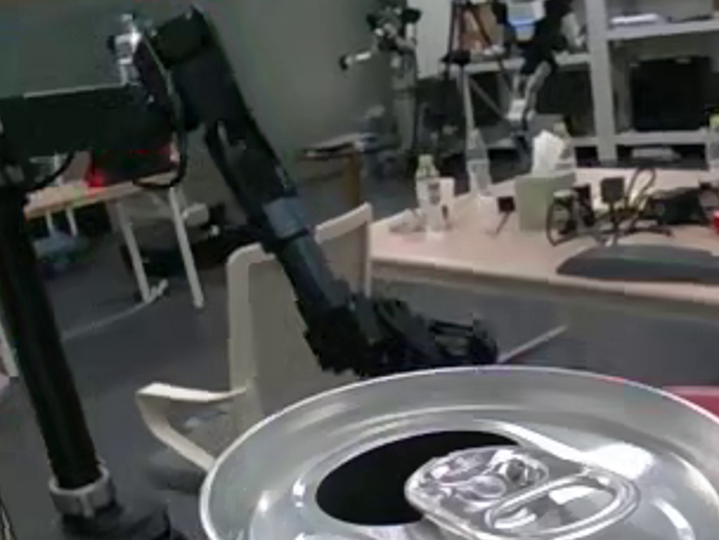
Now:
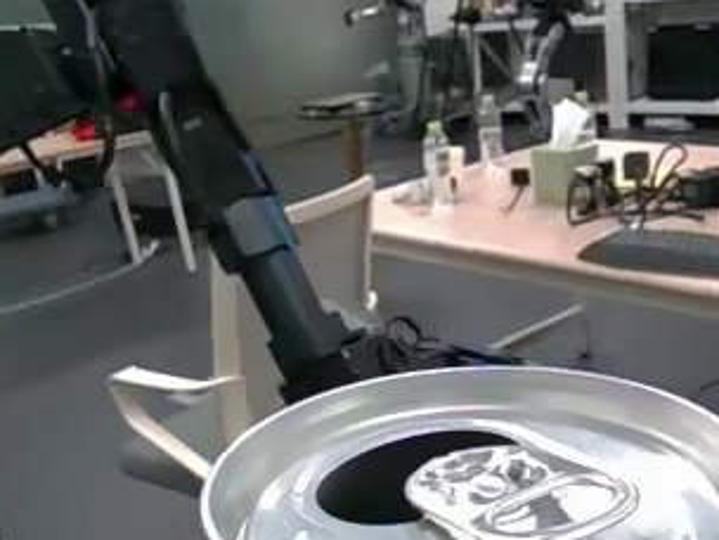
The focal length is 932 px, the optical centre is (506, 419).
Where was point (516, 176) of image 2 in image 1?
[503, 203]
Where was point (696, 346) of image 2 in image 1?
[681, 360]
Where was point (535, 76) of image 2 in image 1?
[524, 113]
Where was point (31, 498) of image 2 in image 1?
hidden
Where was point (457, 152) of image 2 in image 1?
[448, 183]
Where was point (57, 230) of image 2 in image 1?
[67, 274]
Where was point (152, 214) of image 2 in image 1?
[161, 256]
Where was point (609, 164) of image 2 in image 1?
[585, 189]
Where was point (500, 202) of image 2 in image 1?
[487, 227]
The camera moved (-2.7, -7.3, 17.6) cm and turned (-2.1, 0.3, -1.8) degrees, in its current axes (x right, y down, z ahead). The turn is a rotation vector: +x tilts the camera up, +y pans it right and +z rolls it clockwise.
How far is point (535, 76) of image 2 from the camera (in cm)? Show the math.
In image 1: (524, 113)
Lens distortion: small
With the camera's turn undone = (524, 113) rotated by (2.1, -0.3, 1.8) degrees = (530, 75)
Parallax in x = 530 - 535 = -5 px, too small to triangulate
Estimated depth ≈ 553.2 cm
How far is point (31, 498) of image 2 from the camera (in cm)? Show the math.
In image 1: hidden, so can't triangulate
Estimated depth ≈ 277.7 cm
